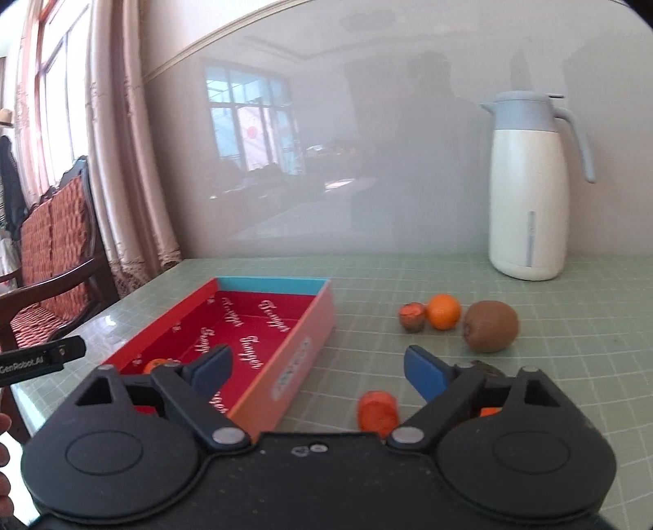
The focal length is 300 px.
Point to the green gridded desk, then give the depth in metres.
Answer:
(571, 347), 0.226 metres

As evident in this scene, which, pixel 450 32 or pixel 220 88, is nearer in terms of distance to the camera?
pixel 450 32

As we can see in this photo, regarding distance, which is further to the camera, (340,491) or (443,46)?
(443,46)

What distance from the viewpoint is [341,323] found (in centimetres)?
36.1

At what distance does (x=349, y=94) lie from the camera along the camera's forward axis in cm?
47.5

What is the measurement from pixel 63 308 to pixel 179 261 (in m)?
0.72

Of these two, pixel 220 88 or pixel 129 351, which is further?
pixel 220 88

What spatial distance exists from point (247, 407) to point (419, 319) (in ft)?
0.65

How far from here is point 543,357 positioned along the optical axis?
230 mm

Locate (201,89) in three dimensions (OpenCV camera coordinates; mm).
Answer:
(-280, -442, 581)

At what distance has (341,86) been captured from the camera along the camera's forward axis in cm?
47.3

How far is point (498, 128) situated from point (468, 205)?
0.16 m

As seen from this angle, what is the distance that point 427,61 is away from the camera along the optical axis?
39.5cm

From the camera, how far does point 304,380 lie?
276 mm

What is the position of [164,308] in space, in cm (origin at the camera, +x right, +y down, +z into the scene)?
(-26.6, 5.5, 47.1)

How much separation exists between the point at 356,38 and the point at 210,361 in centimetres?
56.9

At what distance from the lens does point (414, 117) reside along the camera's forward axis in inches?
17.66

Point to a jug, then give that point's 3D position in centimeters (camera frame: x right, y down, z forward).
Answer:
(530, 188), at (27.8, -11.7, 31.8)

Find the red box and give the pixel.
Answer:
[281, 347]

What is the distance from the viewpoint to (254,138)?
1.906ft
